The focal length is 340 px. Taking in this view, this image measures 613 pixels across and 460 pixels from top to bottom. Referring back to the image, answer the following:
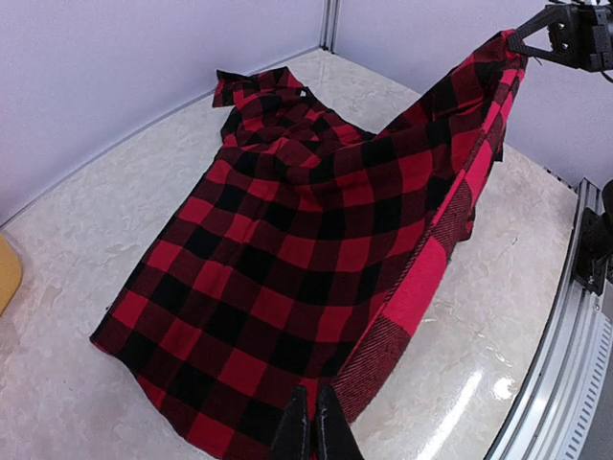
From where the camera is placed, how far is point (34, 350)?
30.2cm

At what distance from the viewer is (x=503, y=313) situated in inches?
14.84

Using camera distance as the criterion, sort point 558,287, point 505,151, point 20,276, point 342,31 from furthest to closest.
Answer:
point 342,31
point 505,151
point 558,287
point 20,276

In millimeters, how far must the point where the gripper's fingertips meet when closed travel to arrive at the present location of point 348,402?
12

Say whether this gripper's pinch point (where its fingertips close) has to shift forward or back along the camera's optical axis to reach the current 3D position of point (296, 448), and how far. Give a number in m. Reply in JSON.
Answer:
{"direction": "back", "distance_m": 0.031}

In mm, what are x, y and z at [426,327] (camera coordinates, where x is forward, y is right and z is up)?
(365, 138, -112)

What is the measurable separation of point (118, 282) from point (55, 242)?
14.2 cm

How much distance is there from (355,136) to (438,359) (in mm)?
375

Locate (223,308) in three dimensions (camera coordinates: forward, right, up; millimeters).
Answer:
(355, -91, -84)

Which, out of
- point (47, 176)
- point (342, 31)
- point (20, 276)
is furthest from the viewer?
point (342, 31)

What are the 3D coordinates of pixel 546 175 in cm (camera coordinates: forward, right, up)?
(55.7, 48.0, 11.0)

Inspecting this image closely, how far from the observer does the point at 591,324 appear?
1.188 feet

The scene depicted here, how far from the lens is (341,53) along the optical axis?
842 mm

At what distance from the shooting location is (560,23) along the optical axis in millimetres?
215

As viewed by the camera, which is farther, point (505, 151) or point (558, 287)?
point (505, 151)

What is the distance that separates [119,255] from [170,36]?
0.392m

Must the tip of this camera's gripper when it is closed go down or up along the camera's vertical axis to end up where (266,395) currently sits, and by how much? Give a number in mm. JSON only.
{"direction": "down", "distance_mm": 108}

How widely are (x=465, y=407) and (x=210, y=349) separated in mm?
282

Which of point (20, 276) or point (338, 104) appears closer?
point (20, 276)

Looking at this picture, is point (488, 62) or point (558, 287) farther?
point (558, 287)

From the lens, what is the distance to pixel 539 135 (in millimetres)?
600

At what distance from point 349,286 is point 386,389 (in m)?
0.123

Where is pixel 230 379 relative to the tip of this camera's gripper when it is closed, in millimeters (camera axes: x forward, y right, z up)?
(214, -78, -97)

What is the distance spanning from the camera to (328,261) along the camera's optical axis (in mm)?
401

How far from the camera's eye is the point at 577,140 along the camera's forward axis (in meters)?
0.539

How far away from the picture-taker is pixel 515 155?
1.908 feet

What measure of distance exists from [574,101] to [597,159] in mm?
138
